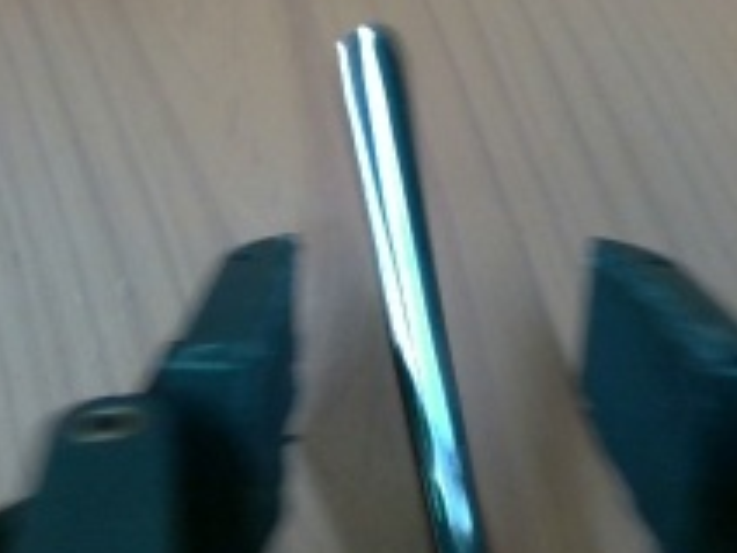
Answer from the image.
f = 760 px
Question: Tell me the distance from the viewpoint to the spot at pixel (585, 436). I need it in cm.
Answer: 11.5 cm

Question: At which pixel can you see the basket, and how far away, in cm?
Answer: The camera can't see the basket from here.

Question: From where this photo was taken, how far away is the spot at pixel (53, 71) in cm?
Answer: 13.8 cm

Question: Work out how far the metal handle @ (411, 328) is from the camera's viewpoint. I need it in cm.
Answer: 12.0 cm

